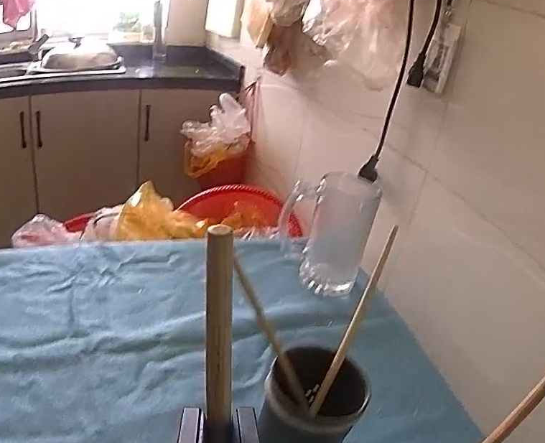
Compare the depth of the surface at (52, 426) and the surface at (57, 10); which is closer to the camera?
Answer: The surface at (52, 426)
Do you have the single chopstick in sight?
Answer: Yep
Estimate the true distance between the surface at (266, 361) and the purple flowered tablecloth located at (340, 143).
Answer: I don't see the purple flowered tablecloth anywhere in the frame.
